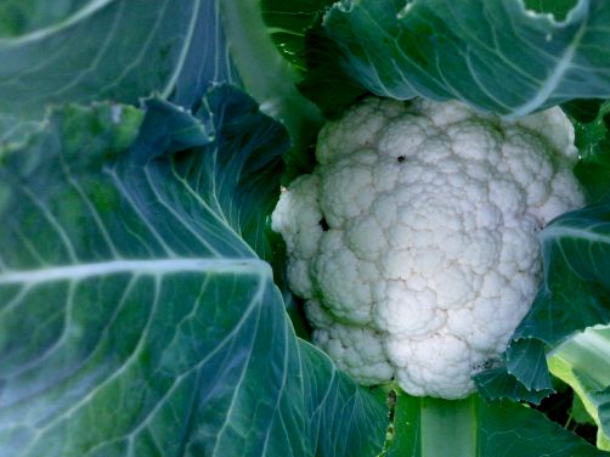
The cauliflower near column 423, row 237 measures 0.142 m across.
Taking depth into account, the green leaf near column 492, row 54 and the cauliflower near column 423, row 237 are 0.166 m apart.
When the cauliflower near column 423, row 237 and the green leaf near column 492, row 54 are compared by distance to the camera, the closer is the green leaf.
